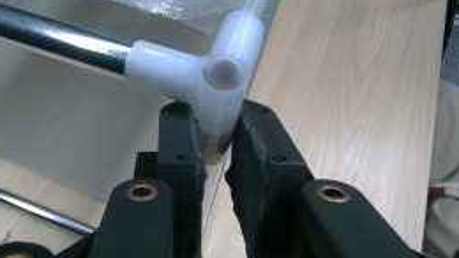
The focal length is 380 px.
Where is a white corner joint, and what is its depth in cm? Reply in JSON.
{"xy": [207, 82], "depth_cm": 9.4}
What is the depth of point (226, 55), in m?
0.091
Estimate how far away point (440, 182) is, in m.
0.395
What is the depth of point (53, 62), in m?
0.345
